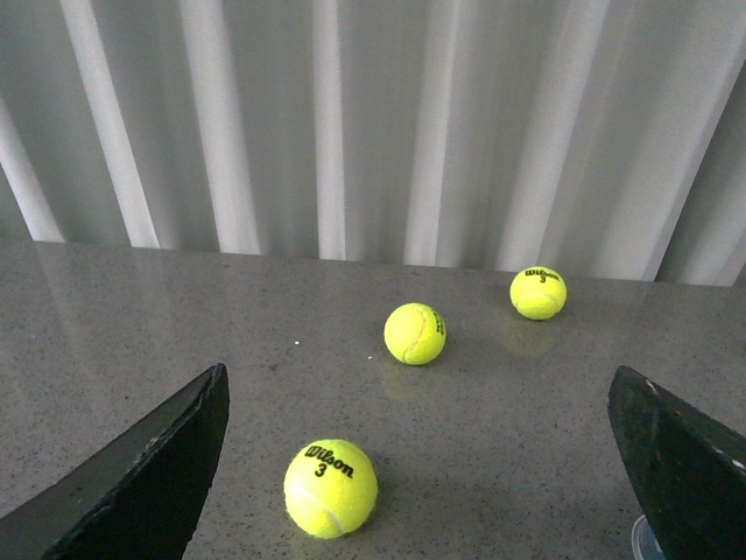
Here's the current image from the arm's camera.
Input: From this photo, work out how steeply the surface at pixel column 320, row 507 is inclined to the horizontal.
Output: Approx. 56°
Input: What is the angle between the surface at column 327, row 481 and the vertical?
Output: Approx. 61°
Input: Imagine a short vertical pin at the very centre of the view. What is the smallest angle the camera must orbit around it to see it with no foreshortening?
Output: Approx. 30°
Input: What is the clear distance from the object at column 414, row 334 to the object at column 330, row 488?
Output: Approx. 152 millimetres
